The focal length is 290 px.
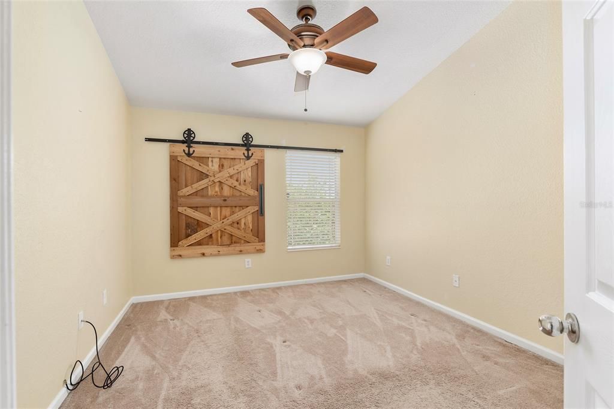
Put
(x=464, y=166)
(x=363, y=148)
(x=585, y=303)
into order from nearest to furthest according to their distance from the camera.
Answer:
(x=585, y=303) → (x=464, y=166) → (x=363, y=148)

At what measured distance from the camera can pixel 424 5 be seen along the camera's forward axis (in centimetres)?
226

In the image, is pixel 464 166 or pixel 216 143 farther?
pixel 216 143

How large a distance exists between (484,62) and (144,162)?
391cm

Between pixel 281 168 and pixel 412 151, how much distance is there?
6.01 ft

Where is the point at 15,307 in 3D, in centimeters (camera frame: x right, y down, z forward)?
(-125, 44, 123)

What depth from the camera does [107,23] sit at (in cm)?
227

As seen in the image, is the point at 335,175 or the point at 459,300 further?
the point at 335,175

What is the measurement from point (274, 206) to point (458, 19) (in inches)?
118

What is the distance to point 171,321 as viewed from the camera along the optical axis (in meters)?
2.97

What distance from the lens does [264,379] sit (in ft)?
6.35

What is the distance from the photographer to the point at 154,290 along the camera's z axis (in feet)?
12.0

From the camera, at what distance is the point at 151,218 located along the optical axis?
3.68m

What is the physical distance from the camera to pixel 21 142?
1.31 meters

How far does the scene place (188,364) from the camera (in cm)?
213

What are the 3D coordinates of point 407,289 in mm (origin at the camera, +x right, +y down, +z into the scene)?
(1284, 1085, 3670)

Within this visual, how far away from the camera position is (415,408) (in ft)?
5.41

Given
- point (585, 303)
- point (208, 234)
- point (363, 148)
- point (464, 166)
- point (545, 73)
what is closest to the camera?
point (585, 303)

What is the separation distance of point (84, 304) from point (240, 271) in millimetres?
2078

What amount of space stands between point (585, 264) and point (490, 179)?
220 cm

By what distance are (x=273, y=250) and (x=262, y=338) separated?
68.7 inches

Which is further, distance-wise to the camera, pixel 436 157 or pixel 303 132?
pixel 303 132

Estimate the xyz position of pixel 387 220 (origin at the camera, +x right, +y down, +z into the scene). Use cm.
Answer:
(115, 24, 411)
